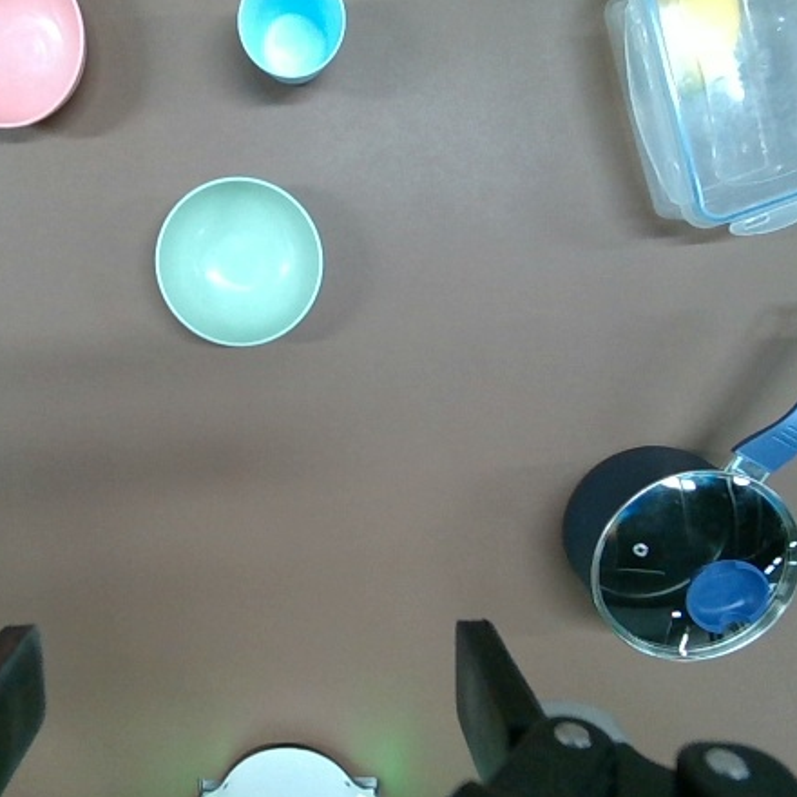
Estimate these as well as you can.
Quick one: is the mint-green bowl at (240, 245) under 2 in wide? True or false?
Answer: false
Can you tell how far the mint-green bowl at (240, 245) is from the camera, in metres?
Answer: That's 0.600 m.
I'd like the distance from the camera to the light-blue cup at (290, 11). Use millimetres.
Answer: Roughly 565 mm from the viewpoint.
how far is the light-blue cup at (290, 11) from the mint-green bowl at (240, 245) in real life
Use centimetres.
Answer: Around 19.2 cm, point to point.
